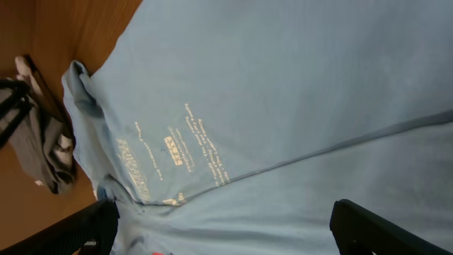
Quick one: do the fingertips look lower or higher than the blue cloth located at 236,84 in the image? lower
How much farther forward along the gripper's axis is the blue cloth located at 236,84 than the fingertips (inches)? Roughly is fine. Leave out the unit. 6
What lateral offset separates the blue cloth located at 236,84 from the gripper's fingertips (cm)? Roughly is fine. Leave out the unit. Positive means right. 1
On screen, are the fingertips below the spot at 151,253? no
